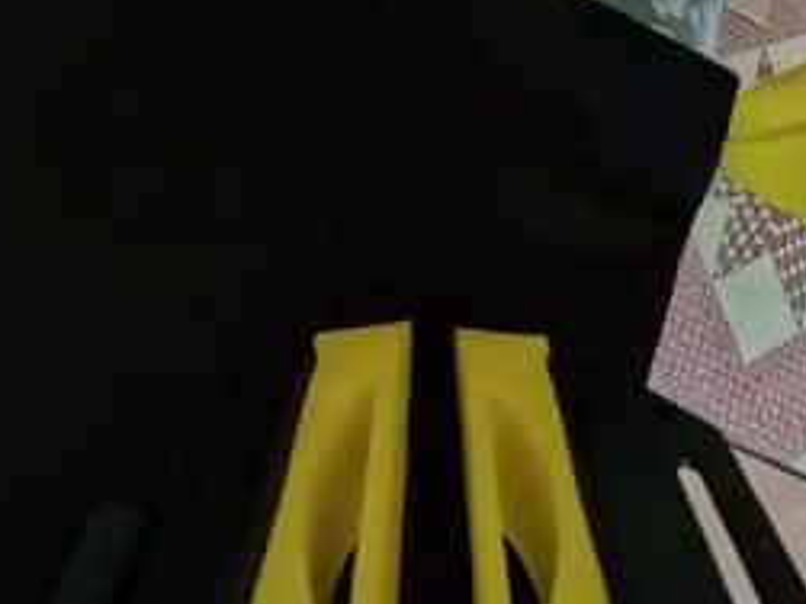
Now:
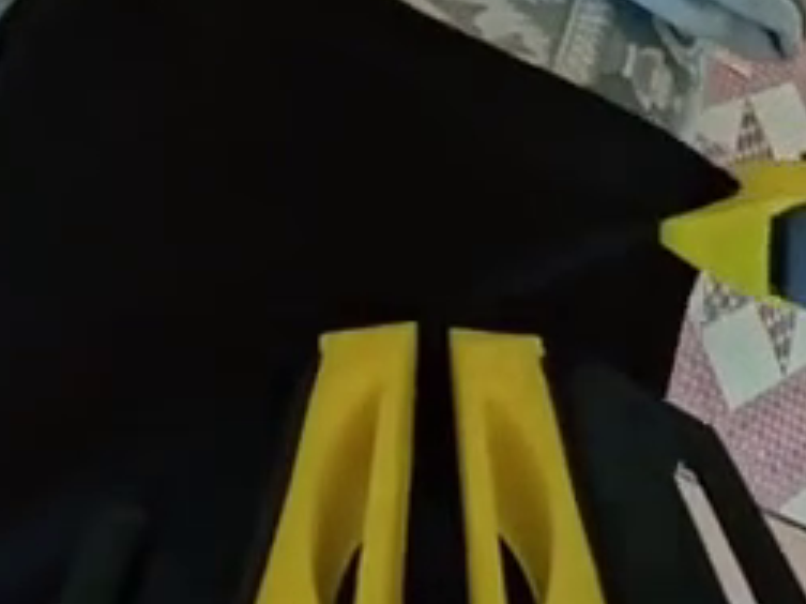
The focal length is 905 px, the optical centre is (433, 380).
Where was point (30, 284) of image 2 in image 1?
[10, 184]
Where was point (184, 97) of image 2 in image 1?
out of view
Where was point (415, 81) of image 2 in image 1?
out of view
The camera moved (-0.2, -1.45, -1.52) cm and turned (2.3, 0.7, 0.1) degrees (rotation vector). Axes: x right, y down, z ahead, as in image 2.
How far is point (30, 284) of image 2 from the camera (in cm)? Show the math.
Same point in image 1: (10, 184)
Lens distortion: too large to triangulate
Depth by eye ~ 22.3 cm
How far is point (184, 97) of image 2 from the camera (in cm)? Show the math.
Same point in image 1: out of view, so can't triangulate
Depth by eye ~ 24.4 cm
